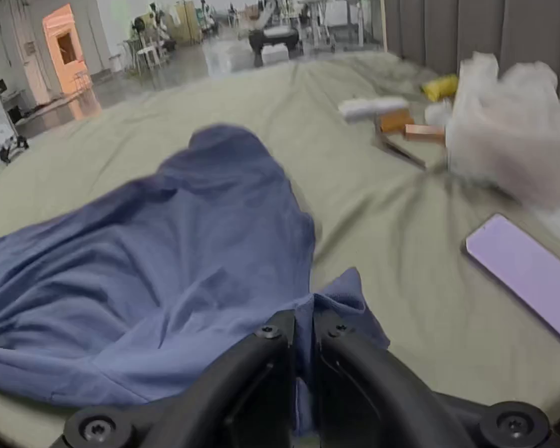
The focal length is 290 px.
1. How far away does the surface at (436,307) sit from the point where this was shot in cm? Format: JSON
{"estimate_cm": 22.9}
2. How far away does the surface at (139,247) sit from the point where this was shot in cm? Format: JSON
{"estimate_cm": 31.3}
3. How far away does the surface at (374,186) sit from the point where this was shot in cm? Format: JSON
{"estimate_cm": 36.0}
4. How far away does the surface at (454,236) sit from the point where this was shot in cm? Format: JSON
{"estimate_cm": 27.7}
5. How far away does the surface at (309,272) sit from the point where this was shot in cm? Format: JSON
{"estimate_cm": 28.3}
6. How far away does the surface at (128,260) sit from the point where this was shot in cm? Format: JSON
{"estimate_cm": 30.5}
